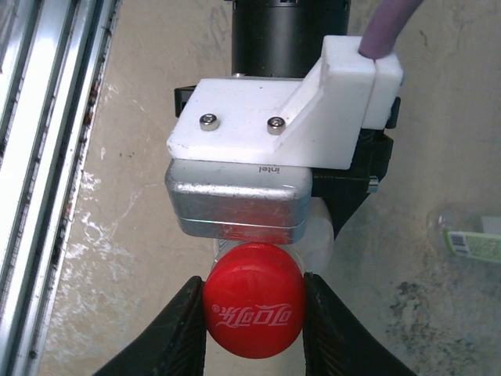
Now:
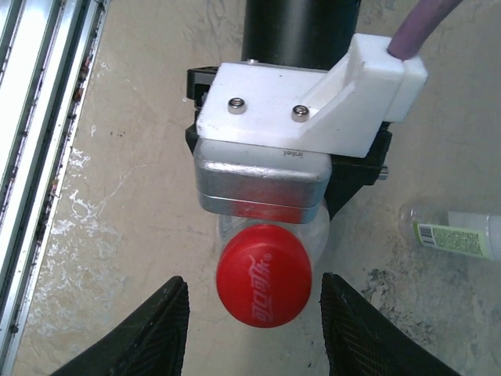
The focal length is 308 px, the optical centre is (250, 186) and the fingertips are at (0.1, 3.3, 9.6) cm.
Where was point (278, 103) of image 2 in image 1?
[254, 116]
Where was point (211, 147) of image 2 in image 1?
[182, 167]
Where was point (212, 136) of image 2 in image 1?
[184, 156]
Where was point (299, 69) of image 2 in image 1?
[280, 79]
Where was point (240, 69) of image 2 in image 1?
[218, 84]
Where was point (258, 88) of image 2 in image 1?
[235, 102]
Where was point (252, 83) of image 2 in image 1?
[229, 97]
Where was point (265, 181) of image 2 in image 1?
[239, 201]
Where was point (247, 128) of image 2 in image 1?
[219, 145]
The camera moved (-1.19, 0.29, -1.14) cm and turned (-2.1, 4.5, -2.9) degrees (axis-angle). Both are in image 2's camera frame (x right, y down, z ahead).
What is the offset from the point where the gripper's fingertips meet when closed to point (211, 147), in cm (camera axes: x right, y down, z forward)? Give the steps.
Same point in image 1: (182, 167)
Lens distortion: small
Corrected for the turn = (182, 167) rotated by (2.1, -4.5, 2.9) degrees = (157, 151)
Disparity in x = 157 − 211 = -54 px
Pixels from centre = 157 − 250 = -93 px
Depth = (focal length × move right − pixels from centre × move ahead) / disparity = (308 × (-1.19) − (-93) × (-1.14)) / (-54) = (-366.52 − 106.02) / (-54) = -472.54 / (-54) = 8.8 cm
Right of the camera = (x − centre x) × depth / focal length = (211 − 250) × 8.8 / 308 = -1.1 cm
Down from the camera = (y − centre y) × depth / focal length = (147 − 186) × 8.8 / 308 = -1.1 cm
From the fingertips = (right, down, depth) − fingertips = (-1.1, -1.1, 8.8) − (0.1, 3.3, 9.6) = (-1.2, -4.4, -0.8) cm
Between the fingers? no
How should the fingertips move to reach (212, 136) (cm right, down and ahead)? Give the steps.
Same point in image 1: (184, 156)
Lens distortion: small
Corrected for the turn = (184, 156) rotated by (2.1, -4.5, 2.9) degrees = (160, 140)
Disparity in x = 160 − 212 = -52 px
Pixels from centre = 160 − 250 = -90 px
Depth = (focal length × move right − pixels from centre × move ahead) / disparity = (308 × (-1.19) − (-90) × (-1.14)) / (-52) = (-366.52 − 102.6) / (-52) = -469.12 / (-52) = 9.0 cm
Right of the camera = (x − centre x) × depth / focal length = (212 − 250) × 9.0 / 308 = -1.1 cm
Down from the camera = (y − centre y) × depth / focal length = (136 − 186) × 9.0 / 308 = -1.5 cm
From the fingertips = (right, down, depth) − fingertips = (-1.1, -1.5, 9.0) − (0.1, 3.3, 9.6) = (-1.2, -4.8, -0.6) cm
Between the fingers? no
